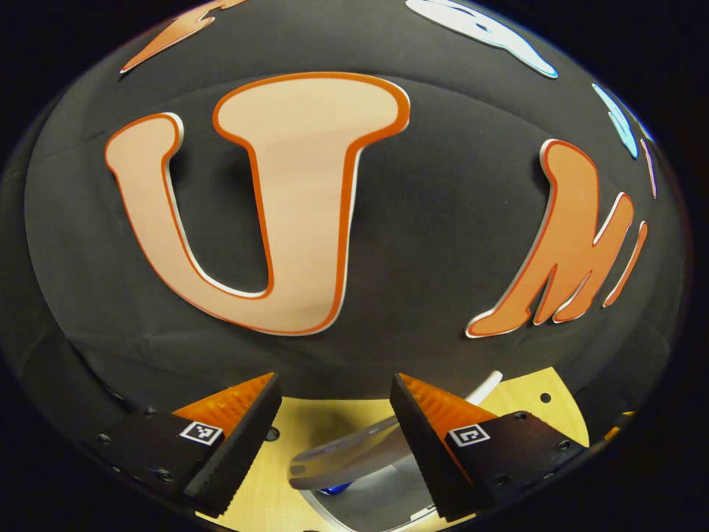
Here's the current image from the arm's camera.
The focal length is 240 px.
Out of point [281, 116] and point [318, 277], which is closer in? Looks like point [281, 116].
Out of point [377, 292] and point [213, 216], which is closer in? Looks like point [213, 216].
How far is point [152, 223] from where the picture was taken, in cm? I'd say 21.0 cm.
How far from the camera would you say point [472, 244] is, in cm? The camera is 24.2 cm from point [472, 244].
Has point [523, 233] got more than 60 cm of space between it and the camera? No.
